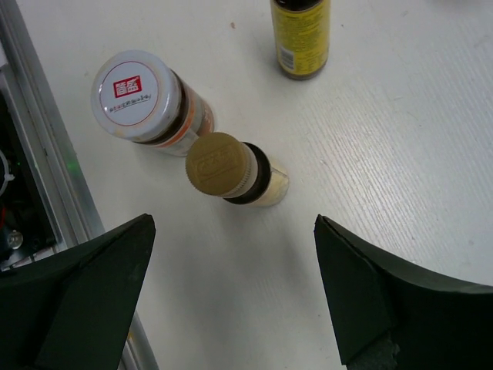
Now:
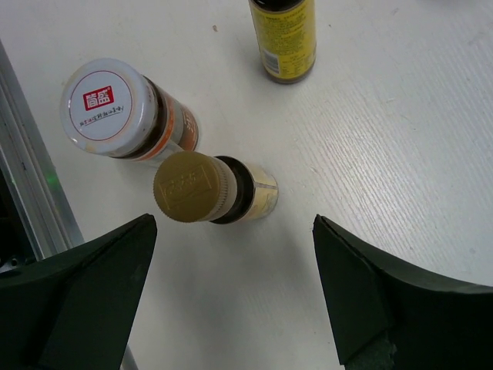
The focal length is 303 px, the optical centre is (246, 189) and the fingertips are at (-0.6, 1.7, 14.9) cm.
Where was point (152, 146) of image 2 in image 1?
[173, 133]
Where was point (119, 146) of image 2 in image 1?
[144, 132]
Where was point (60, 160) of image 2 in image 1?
[81, 147]
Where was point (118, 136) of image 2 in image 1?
[144, 122]
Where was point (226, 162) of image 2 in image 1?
[248, 146]
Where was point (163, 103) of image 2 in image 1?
[186, 94]
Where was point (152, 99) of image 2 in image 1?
[176, 90]
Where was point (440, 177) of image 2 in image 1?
[442, 172]
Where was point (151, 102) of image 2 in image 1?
[176, 92]
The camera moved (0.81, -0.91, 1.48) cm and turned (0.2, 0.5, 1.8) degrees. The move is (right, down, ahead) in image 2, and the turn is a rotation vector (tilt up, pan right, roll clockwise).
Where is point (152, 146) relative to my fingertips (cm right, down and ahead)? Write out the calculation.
In image 1: (173, 133)
Lens distortion: small
With the camera's turn undone = (173, 133) rotated by (-0.2, -0.5, -1.8) degrees = (169, 136)
Shift in x = 169 − 152 = 17 px
Pixels from centre = 169 − 246 = -77 px
Depth = (focal length × move right − pixels from centre × move ahead) / shift = (303 × 0.81 − (-77) × 1.48) / 17 = (245.43 − (-113.96)) / 17 = 359.39 / 17 = 21.1 cm
Right of the camera = (x − centre x) × depth / focal length = (152 − 246) × 21.1 / 303 = -6.5 cm
Down from the camera = (y − centre y) × depth / focal length = (146 − 189) × 21.1 / 303 = -3.0 cm
Offset = (right, down, depth) − fingertips = (-6.5, -3.0, 21.1) − (-0.6, 1.7, 14.9) = (-5.9, -4.7, 6.2) cm
Between the fingers? no
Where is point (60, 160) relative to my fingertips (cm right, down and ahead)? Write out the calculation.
In image 1: (81, 147)
Lens distortion: small
With the camera's turn undone = (81, 147) rotated by (-0.2, -0.5, -1.8) degrees = (76, 153)
Shift in x = 76 − 60 = 16 px
Pixels from centre = 76 − 246 = -170 px
Depth = (focal length × move right − pixels from centre × move ahead) / shift = (303 × 0.81 − (-170) × 1.48) / 16 = (245.43 − (-251.6)) / 16 = 497.03 / 16 = 31.1 cm
Right of the camera ≈ -19.4 cm
Down from the camera ≈ -3.0 cm
Offset = (right, down, depth) − fingertips = (-19.4, -3.0, 31.1) − (-0.6, 1.7, 14.9) = (-18.8, -4.7, 16.2) cm
Between the fingers? no
